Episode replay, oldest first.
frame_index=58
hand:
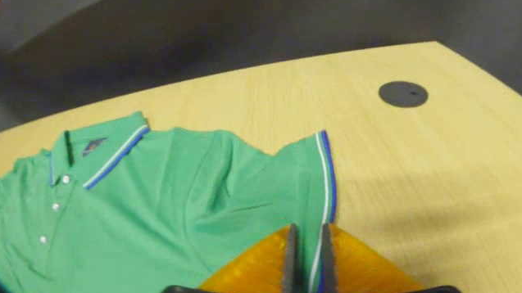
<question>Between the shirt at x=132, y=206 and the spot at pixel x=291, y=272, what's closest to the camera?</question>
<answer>the spot at pixel x=291, y=272</answer>
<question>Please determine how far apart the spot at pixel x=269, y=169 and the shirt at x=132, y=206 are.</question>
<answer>I get 4.9 inches.</answer>
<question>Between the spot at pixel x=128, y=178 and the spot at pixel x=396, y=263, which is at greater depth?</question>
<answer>The spot at pixel x=128, y=178, by depth.</answer>
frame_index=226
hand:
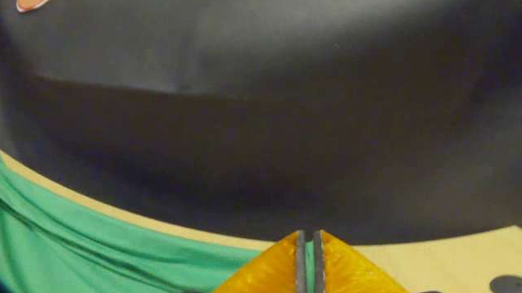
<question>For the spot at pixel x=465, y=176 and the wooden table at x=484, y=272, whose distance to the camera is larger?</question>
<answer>The spot at pixel x=465, y=176 is farther.</answer>
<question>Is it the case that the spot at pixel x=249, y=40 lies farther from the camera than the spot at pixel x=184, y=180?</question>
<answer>no</answer>
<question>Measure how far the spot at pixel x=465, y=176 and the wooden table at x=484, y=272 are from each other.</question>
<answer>Approximately 5.8 inches.</answer>
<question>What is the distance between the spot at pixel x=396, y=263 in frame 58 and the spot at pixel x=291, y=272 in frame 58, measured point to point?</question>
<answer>About 2.9 inches apart.</answer>
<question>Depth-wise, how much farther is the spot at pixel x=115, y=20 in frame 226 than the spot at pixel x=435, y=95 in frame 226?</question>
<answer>Looks like 2.1 inches.</answer>
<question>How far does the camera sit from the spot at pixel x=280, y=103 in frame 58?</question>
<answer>10.8 inches, roughly.</answer>
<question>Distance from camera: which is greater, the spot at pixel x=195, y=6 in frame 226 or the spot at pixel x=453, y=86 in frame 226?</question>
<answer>Probably the spot at pixel x=195, y=6 in frame 226.</answer>
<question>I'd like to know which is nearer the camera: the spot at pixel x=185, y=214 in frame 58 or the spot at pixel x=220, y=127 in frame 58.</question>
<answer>Closer: the spot at pixel x=185, y=214 in frame 58</answer>
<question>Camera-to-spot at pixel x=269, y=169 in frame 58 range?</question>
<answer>Around 8.0 inches.</answer>
